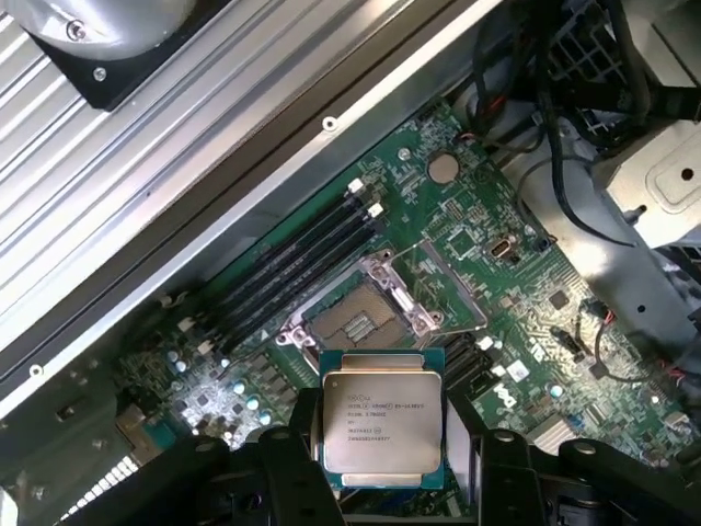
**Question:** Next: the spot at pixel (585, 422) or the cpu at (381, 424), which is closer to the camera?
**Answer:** I'd say the cpu at (381, 424).

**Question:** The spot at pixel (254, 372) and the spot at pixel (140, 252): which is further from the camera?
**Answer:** the spot at pixel (254, 372)

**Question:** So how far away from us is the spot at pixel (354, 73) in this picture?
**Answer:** Looks like 5.7 inches.

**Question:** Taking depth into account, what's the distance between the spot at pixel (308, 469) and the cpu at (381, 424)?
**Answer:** 2.2 inches or so.

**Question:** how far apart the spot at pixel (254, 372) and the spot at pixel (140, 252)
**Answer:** It's about 7.1 inches.

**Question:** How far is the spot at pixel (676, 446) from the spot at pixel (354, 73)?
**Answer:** 13.6 inches

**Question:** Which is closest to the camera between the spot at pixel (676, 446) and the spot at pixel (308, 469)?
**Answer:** It's the spot at pixel (308, 469).

